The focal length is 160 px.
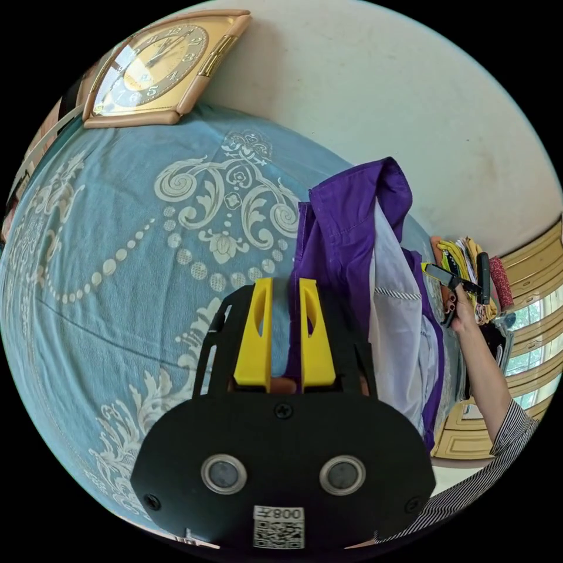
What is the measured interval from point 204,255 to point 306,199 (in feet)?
0.751

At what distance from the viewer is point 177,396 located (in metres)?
0.141

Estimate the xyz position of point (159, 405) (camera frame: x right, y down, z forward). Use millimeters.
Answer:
(-144, 137, 126)

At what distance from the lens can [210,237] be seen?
20.9cm

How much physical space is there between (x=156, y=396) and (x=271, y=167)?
1.411ft

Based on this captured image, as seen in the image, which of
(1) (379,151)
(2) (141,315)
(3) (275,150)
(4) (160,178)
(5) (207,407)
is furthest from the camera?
(1) (379,151)

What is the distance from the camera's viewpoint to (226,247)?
0.215 meters

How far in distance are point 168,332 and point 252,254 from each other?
0.491 ft

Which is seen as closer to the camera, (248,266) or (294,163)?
(248,266)

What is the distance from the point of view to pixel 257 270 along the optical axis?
227 millimetres

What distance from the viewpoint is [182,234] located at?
0.192 meters

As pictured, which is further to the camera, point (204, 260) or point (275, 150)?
point (275, 150)

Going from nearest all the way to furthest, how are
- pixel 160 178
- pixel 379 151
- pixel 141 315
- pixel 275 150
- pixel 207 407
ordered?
pixel 207 407, pixel 141 315, pixel 160 178, pixel 275 150, pixel 379 151

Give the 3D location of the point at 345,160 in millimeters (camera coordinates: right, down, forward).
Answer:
(225, -454, 466)

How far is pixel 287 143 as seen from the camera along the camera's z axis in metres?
0.347

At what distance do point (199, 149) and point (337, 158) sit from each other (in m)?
0.436

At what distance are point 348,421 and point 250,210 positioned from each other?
0.906 ft

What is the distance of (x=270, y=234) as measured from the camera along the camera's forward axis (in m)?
0.250

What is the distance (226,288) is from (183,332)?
76 mm

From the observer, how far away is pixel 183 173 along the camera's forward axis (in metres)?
0.211

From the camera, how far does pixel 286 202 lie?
0.929 feet

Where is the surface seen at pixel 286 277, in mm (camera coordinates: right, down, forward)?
(5, -14, 243)
